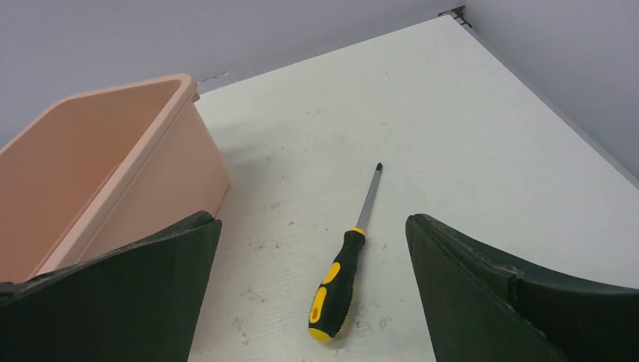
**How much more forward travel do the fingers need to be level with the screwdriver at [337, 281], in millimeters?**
27mm from the fingertips.

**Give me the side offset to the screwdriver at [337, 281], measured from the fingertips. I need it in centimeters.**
Roughly 2.0cm right for the screwdriver at [337, 281].

